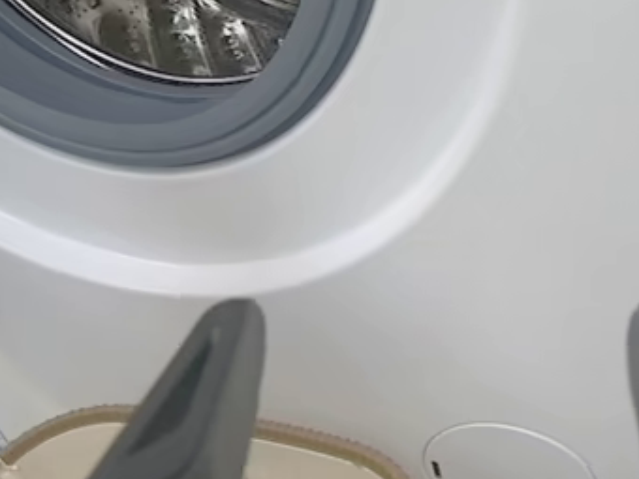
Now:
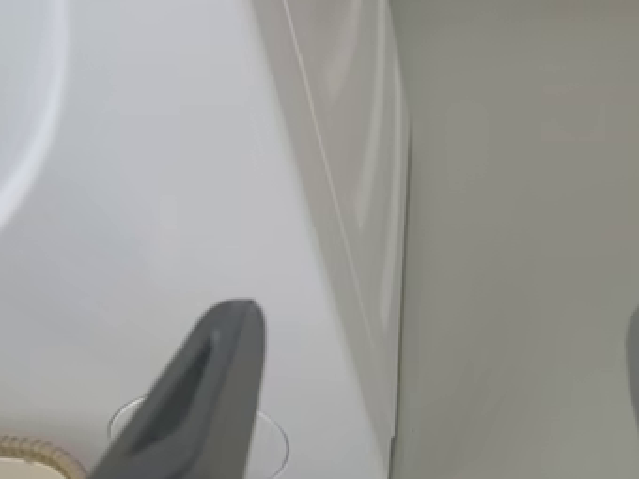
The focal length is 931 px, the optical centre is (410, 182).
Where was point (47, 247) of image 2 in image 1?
[427, 265]
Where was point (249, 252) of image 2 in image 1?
[625, 304]
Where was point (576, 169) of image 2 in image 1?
out of view
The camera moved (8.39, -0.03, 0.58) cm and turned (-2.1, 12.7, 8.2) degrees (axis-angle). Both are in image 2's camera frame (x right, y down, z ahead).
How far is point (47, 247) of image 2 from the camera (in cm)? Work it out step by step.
Same point in image 1: (427, 265)
Lens distortion: small
Without the rotation = (427, 265) rotated by (2.1, -12.7, -8.2) degrees = (228, 244)
Parallax in x = 228 − 47 = 181 px
Pixels from centre = 228 − 410 = -182 px
Depth = (focal length × move right − pixels from centre × move ahead) / parallax = (931 × 8.39 − (-182) × 0.58) / 181 = (7811.09 − (-105.56)) / 181 = 7916.65 / 181 = 43.7 cm
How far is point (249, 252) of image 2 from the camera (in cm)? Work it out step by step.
Same point in image 1: (625, 304)
Lens distortion: small
Without the rotation = (625, 304) rotated by (2.1, -12.7, -8.2) degrees = (427, 250)
Parallax in x = 427 − 249 = 178 px
Pixels from centre = 427 − 410 = 17 px
Depth = (focal length × move right − pixels from centre × move ahead) / parallax = (931 × 8.39 − 17 × 0.58) / 178 = (7811.09 − 9.86) / 178 = 7801.23 / 178 = 43.8 cm
